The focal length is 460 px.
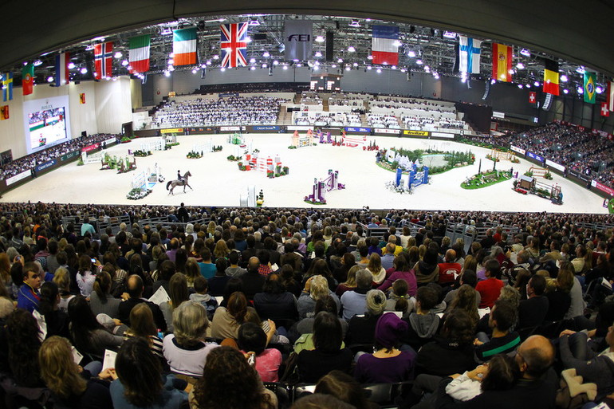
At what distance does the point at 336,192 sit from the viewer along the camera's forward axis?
26.0m

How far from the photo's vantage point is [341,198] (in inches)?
975

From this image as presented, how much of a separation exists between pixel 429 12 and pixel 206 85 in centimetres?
5691

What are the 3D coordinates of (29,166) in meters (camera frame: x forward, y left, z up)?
(30.56, 18.41, 2.54)

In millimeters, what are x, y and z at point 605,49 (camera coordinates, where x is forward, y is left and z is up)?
(7496, -4866, 2521)

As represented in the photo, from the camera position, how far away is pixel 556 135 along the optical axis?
40719 mm

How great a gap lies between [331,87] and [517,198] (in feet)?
116

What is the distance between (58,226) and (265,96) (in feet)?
152

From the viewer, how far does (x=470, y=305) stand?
189 inches

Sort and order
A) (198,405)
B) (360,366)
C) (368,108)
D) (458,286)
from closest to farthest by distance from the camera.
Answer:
(198,405) < (360,366) < (458,286) < (368,108)

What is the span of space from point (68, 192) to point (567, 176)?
33333 mm

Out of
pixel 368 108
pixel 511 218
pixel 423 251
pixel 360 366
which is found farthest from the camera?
pixel 368 108

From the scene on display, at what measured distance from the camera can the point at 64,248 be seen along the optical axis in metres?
8.09

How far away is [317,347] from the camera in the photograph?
398cm

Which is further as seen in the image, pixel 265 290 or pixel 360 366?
pixel 265 290

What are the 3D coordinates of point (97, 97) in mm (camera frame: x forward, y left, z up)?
(45938, 20902, 10670)

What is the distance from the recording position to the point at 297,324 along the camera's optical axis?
502 cm

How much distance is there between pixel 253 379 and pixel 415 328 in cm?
221

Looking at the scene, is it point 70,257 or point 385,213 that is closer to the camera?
point 70,257

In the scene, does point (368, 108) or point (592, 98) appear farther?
point (368, 108)

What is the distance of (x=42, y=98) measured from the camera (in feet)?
119

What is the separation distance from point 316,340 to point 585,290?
18.1ft

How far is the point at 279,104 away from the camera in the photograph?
177ft
